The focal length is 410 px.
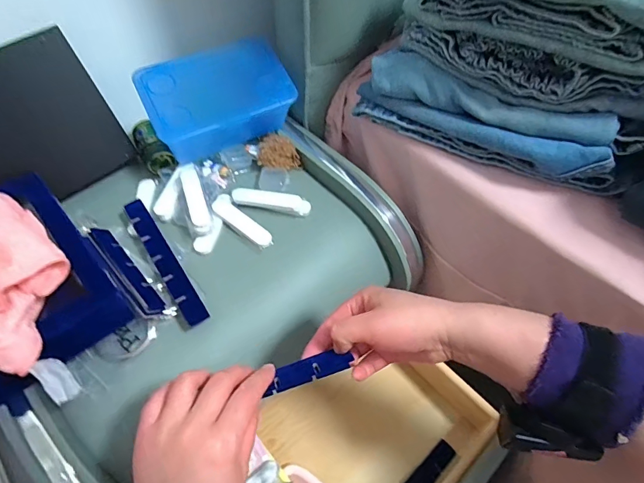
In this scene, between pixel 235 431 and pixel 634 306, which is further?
pixel 634 306

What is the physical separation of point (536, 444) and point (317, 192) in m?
0.350

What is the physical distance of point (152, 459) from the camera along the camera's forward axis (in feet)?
0.906

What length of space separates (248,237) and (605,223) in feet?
1.203

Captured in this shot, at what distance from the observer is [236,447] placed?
276mm

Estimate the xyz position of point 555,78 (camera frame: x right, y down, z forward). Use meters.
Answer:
(0.214, -0.149, 0.374)

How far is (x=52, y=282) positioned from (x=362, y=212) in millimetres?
332

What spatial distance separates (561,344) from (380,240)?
0.847ft

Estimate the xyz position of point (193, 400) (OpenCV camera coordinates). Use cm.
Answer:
(-9.3, 11.6, 29.7)

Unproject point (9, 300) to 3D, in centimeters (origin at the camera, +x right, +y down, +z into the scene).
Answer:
(-25.5, 4.8, 33.3)

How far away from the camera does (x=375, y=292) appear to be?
1.173 ft

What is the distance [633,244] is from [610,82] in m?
0.145

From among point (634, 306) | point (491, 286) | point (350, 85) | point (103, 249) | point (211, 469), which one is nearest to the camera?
point (211, 469)

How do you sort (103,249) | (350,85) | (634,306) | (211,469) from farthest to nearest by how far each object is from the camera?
(350,85) → (103,249) → (634,306) → (211,469)

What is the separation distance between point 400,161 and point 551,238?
0.599 ft

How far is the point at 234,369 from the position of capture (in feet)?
1.064

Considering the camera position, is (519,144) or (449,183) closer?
(519,144)

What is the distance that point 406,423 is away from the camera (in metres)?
0.552

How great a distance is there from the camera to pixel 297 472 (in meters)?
0.511

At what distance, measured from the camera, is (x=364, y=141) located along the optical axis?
528 mm

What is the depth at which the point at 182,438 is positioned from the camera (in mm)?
276

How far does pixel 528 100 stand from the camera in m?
0.393

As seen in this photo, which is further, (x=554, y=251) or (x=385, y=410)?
(x=385, y=410)
